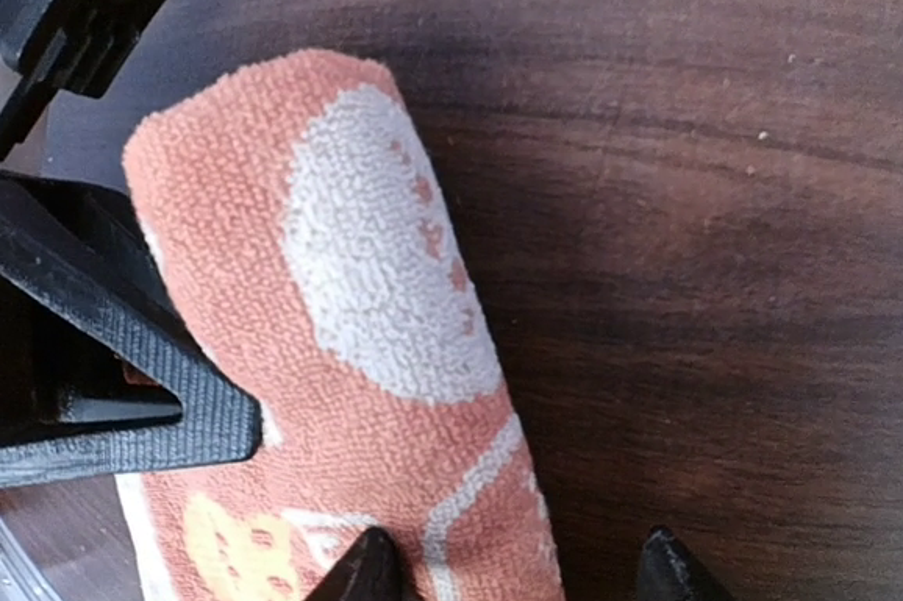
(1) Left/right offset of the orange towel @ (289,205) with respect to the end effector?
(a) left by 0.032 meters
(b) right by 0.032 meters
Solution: a
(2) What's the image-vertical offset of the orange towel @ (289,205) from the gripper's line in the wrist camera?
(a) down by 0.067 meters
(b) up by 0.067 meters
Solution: b
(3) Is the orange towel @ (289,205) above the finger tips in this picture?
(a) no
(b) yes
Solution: b
